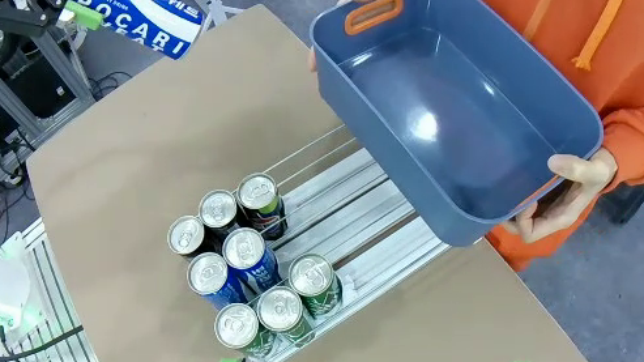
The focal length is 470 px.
Let's figure out how wide the green can near (239, 328) is.
a: 10.3 cm
b: 21.5 cm
c: 2.4 cm
d: 4.9 cm

d

If I'm looking through this camera, how far away is the blue can near (154, 20)?
a: 35.2 cm
b: 17.5 cm
c: 70.6 cm
d: 141.8 cm

a

